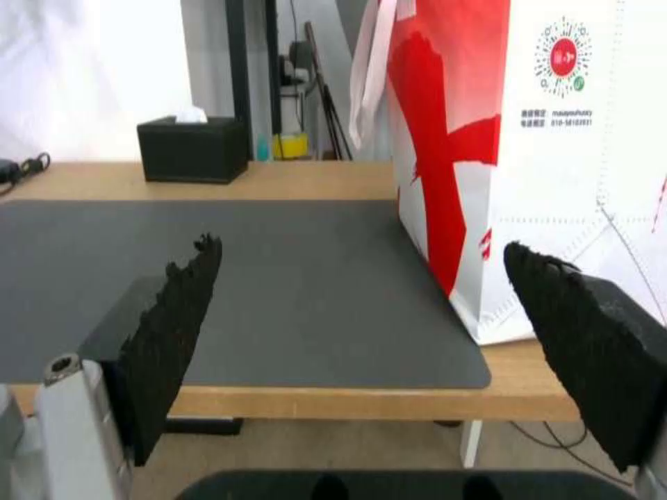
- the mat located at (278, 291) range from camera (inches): 16.2
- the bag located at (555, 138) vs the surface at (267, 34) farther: surface at (267, 34)
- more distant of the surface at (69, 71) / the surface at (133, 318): surface at (69, 71)
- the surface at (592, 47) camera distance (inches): 10.4
